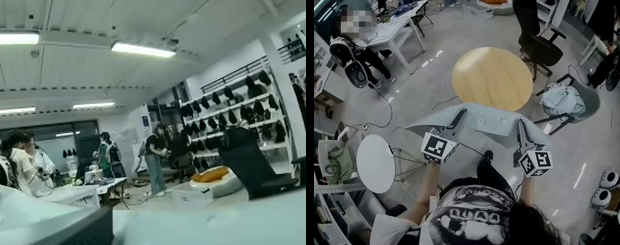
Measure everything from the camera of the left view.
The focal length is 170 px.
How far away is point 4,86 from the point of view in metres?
2.683

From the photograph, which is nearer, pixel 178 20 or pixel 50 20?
pixel 50 20

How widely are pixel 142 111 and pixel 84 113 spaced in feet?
7.279

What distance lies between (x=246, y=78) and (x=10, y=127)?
591.1 cm

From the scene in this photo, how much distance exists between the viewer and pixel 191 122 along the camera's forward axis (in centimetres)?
378.9

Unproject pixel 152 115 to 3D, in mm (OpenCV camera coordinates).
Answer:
(-37, -259, 6471)

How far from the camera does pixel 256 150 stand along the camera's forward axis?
1.478 meters

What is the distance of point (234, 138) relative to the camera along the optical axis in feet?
4.614

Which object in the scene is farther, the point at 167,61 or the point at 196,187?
the point at 167,61

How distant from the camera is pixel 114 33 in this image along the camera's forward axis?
244.5 centimetres

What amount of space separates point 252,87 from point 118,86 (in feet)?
10.986

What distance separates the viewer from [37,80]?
9.826 ft

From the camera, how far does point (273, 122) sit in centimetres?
256.6

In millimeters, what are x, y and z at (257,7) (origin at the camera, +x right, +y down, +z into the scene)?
(1934, -2021, 2526)

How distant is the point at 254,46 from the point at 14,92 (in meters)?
8.911

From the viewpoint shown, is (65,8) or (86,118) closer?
(65,8)

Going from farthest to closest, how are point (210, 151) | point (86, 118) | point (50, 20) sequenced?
point (86, 118) > point (210, 151) > point (50, 20)

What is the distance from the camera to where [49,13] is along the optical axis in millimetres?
1621

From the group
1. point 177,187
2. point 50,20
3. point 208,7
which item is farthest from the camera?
point 177,187

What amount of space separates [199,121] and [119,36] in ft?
7.595

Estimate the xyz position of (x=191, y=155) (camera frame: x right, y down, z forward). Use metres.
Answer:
(0.992, 0.832, 4.319)

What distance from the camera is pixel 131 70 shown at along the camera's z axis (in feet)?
12.731

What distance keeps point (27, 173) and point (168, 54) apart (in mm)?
2719
